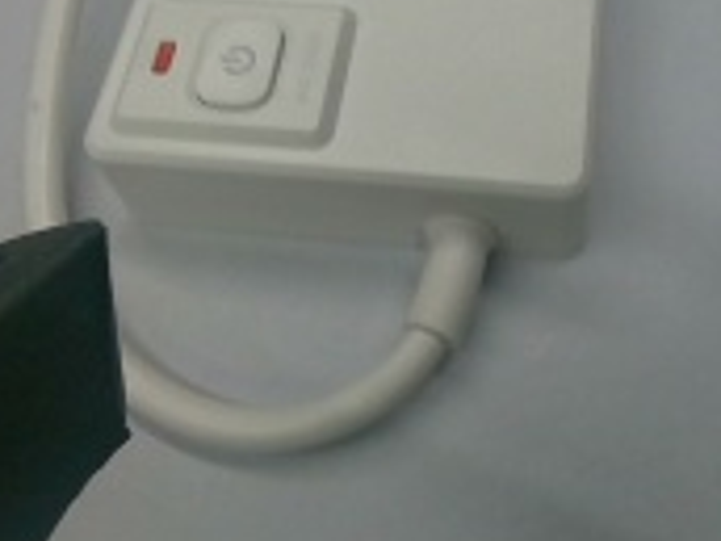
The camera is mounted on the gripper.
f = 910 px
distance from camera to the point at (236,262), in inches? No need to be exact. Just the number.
7
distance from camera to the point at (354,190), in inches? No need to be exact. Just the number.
6
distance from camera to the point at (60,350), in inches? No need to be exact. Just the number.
3
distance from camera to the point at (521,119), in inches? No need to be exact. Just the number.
6
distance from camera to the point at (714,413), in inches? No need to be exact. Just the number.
6
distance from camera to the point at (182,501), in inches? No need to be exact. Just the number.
6
